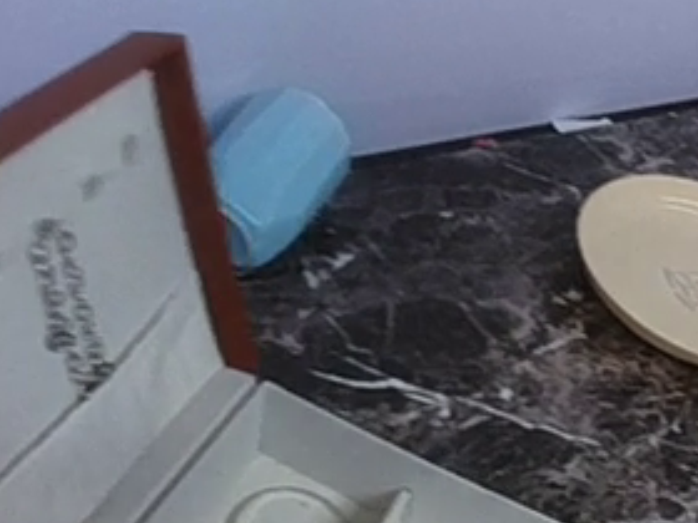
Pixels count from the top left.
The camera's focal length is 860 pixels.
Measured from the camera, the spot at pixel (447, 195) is 24.9in away.
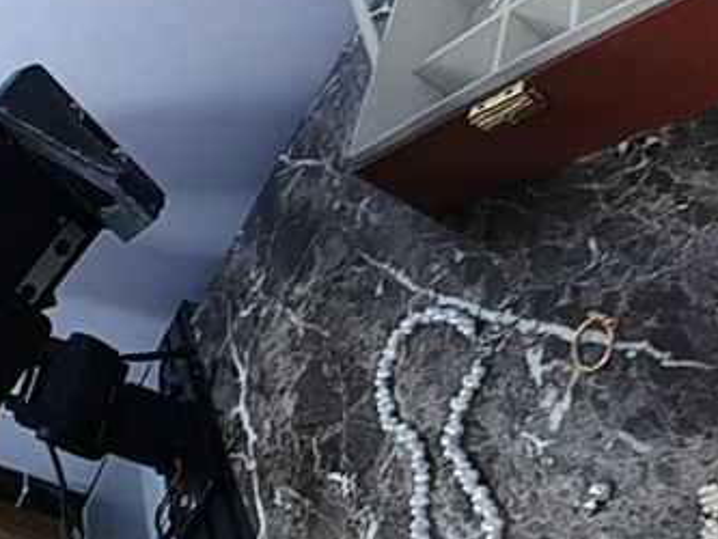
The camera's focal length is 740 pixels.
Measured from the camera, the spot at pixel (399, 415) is 14.6in away.
